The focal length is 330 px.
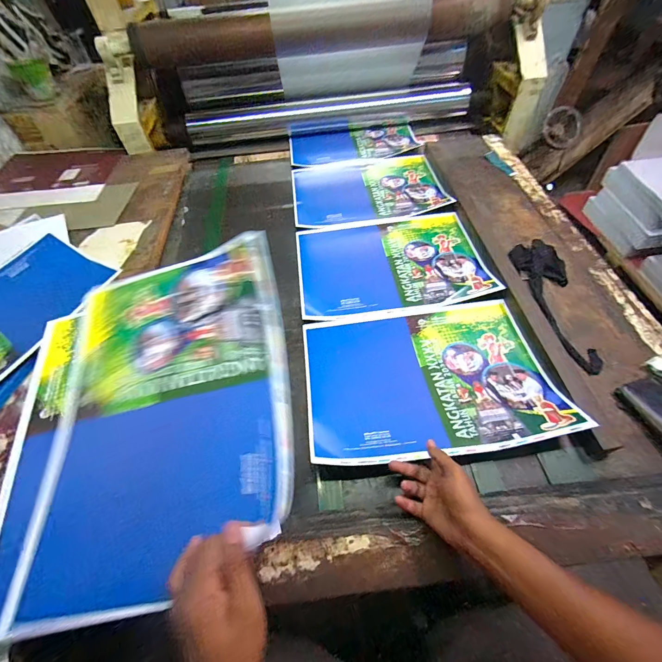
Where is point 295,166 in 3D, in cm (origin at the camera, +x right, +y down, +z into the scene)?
(-12.1, -56.1, 111.5)

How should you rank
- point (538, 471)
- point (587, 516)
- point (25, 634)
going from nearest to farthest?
point (25, 634) → point (587, 516) → point (538, 471)

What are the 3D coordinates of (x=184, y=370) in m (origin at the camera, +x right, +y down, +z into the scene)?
(-0.208, 0.056, 0.464)

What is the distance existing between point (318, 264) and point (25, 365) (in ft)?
2.015

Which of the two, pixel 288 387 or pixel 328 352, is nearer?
pixel 288 387

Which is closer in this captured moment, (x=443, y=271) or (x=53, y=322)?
(x=53, y=322)

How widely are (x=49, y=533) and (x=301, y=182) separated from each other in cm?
104.8

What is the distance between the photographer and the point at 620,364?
625 mm

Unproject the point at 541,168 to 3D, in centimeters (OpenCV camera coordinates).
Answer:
(148.0, -114.5, 230.1)

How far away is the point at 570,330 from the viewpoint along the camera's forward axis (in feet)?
2.191

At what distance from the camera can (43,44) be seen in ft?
3.719

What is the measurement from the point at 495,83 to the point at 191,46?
1058 millimetres

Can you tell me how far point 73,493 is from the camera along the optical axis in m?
0.406

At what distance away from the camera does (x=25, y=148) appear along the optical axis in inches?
45.72

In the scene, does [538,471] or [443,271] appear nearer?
[538,471]

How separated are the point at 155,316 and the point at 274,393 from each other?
0.781 ft

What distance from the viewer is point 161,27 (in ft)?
3.379

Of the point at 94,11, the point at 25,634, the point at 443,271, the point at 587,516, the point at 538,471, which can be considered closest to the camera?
the point at 25,634

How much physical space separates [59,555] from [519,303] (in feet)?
2.728

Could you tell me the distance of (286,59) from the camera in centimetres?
104.5

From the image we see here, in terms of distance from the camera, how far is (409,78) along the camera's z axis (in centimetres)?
115.5

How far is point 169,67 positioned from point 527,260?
1284mm

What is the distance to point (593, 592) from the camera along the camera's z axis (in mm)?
361
